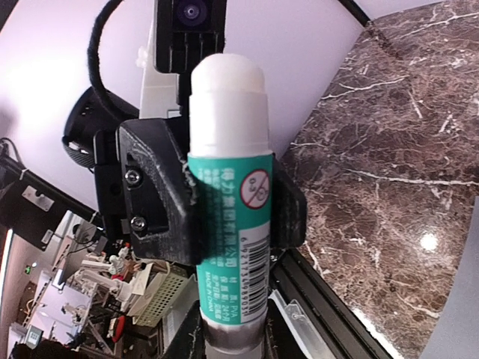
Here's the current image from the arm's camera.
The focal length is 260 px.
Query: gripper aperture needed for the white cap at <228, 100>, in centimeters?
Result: 1.9 cm
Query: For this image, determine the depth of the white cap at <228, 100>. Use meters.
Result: 0.058 m
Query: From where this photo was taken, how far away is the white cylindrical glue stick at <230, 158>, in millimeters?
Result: 62 mm
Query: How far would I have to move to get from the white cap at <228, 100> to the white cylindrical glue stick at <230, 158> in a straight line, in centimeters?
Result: 1.4 cm
